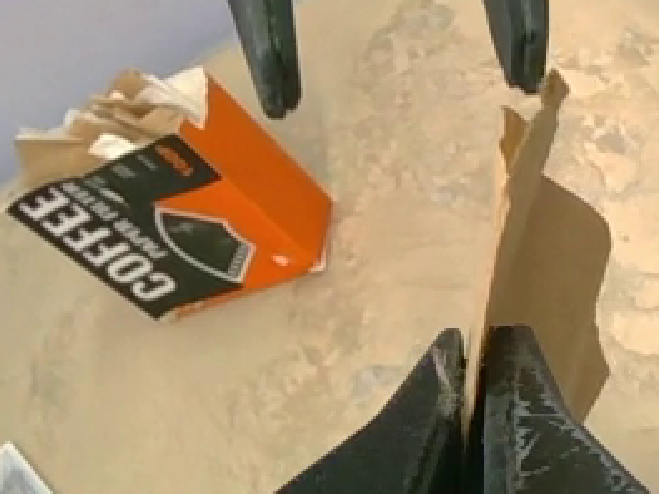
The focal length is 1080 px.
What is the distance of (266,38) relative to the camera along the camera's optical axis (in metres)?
0.14

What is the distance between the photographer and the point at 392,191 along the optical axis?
0.69 meters

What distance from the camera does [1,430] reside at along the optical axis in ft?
2.66

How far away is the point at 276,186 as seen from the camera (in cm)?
66.6

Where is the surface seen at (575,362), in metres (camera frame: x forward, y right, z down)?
(0.191, 0.044, 0.021)

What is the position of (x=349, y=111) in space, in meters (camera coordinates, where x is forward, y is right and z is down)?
(0.745, 0.016, -0.093)

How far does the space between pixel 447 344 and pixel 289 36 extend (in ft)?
0.15

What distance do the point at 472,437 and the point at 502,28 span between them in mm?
58

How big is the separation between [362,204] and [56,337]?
260mm

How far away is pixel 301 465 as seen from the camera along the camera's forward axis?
63.2 centimetres

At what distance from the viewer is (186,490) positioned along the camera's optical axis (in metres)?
0.68

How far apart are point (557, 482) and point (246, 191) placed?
556 mm

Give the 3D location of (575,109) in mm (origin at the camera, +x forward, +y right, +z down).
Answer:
(624, 146, -82)

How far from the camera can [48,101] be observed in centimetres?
96.4

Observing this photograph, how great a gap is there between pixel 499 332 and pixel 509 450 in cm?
4.5

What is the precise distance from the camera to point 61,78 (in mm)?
945

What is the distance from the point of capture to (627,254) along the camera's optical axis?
1.834ft

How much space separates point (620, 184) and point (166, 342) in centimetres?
32.7
